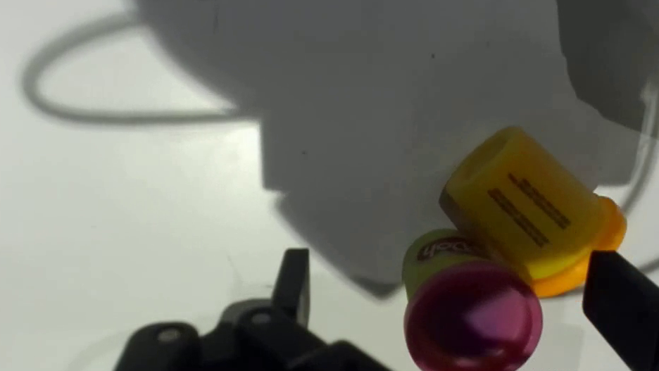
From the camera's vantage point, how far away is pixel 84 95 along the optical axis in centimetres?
21.6

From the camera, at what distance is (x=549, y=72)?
0.215m

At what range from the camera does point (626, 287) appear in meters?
0.132

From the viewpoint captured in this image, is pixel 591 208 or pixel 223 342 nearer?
pixel 223 342

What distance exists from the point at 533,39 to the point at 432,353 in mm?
133

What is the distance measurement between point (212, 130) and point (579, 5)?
0.523 ft

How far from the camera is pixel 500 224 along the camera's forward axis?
0.194 m

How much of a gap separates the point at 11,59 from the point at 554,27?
219 millimetres

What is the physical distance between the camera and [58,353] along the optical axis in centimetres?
25.4

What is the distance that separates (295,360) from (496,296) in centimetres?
11.3

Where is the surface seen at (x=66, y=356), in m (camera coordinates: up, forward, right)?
(-0.083, 0.255, -0.127)

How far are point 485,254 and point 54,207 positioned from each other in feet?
0.607

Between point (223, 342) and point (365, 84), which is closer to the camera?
point (223, 342)

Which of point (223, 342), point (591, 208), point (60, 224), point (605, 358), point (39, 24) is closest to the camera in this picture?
point (223, 342)

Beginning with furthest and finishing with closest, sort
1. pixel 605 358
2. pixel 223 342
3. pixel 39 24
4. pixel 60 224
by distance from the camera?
pixel 605 358, pixel 60 224, pixel 39 24, pixel 223 342

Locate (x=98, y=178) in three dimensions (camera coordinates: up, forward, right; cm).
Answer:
(0.3, 22.7, -9.9)

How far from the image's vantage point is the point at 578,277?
18.8 cm

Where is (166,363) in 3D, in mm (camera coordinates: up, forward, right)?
(-34, 99, -31)

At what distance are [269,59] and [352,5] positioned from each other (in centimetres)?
4.0

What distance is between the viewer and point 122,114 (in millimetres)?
219

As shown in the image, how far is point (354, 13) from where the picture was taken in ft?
0.680

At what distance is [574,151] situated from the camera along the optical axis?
0.225m

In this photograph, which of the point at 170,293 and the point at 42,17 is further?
the point at 170,293
